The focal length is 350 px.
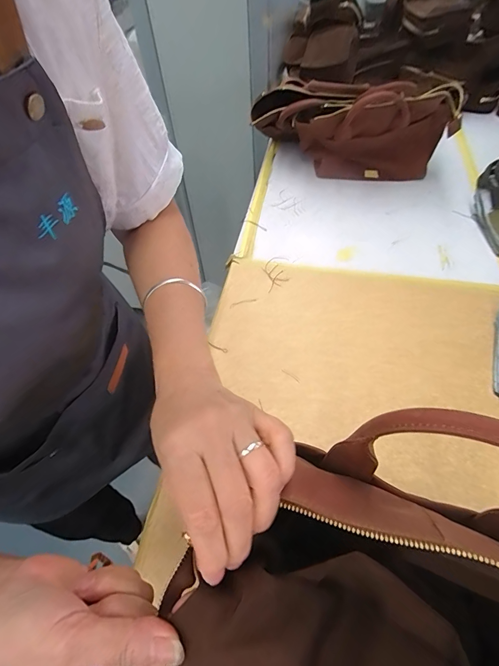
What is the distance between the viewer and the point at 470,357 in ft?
1.590

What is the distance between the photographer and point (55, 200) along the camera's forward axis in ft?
0.774

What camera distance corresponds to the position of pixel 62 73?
221 millimetres

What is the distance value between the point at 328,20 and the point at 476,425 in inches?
44.12

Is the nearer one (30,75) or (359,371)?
(30,75)

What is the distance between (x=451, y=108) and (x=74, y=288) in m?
0.700

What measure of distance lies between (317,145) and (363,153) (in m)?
0.100

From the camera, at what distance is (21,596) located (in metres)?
0.204

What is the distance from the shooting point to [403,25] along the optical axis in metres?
0.889

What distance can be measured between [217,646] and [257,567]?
0.047 m

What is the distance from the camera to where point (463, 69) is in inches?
32.52

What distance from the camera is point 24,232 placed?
0.727 feet

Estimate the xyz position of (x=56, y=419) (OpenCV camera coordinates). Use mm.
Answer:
(-223, 99, 397)

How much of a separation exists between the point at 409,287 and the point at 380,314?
8.0 cm

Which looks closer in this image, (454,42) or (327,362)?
(327,362)

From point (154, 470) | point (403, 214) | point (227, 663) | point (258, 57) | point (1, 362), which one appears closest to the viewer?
point (227, 663)

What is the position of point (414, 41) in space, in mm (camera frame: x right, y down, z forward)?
(410, -726, 860)

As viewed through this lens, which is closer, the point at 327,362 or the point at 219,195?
the point at 327,362

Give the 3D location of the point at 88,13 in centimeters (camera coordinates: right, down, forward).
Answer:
(-10.2, -20.2, 21.9)

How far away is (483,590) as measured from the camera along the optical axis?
0.805ft

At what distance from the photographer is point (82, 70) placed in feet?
0.750

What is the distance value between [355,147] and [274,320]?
1.428ft

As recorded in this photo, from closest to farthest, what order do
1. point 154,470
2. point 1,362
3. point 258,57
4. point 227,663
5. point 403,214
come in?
point 227,663, point 1,362, point 403,214, point 258,57, point 154,470
